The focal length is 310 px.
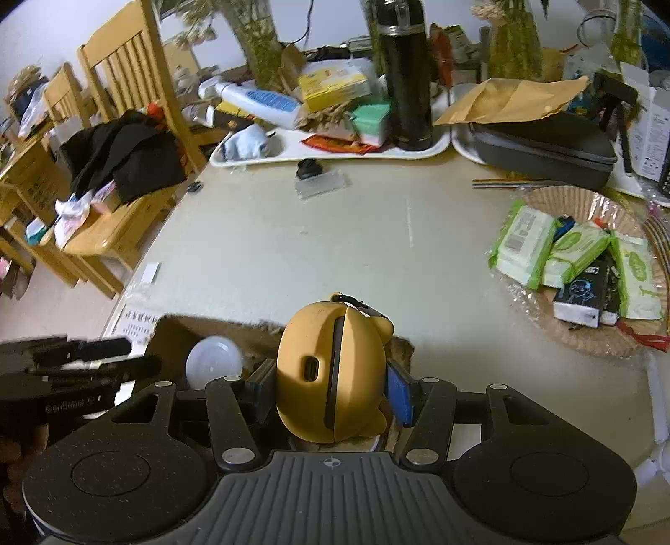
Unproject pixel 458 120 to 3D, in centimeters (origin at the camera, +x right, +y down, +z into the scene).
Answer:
(16.0, -21.4, 33.0)

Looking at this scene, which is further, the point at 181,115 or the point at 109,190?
the point at 181,115

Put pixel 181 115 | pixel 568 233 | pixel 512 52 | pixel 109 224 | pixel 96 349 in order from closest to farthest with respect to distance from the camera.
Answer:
pixel 96 349, pixel 568 233, pixel 512 52, pixel 109 224, pixel 181 115

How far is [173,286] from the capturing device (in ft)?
1.319

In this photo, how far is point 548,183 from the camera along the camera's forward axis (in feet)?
0.999

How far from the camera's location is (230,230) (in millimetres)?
431

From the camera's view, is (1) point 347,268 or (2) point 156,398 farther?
(1) point 347,268

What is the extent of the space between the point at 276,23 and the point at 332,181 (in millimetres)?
914

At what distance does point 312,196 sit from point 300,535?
1.396 ft

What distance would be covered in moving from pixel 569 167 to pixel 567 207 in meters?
0.052

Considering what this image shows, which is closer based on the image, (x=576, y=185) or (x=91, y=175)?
(x=576, y=185)

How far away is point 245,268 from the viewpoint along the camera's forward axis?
0.384m

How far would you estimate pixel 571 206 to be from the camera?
30.0cm

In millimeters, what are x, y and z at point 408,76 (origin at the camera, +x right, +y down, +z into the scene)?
(101, -281, 332)

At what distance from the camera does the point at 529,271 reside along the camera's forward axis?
0.255 metres

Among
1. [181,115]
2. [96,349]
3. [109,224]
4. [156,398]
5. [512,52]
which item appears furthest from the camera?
[181,115]

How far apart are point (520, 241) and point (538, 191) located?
0.104 meters

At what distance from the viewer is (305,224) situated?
15.78 inches

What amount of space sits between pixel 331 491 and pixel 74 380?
182mm

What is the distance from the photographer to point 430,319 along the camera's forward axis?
29.6 centimetres

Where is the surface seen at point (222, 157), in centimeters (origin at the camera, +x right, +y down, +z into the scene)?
(-20.1, -24.7, 52.2)

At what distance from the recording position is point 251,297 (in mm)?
359

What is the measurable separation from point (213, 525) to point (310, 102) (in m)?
0.482
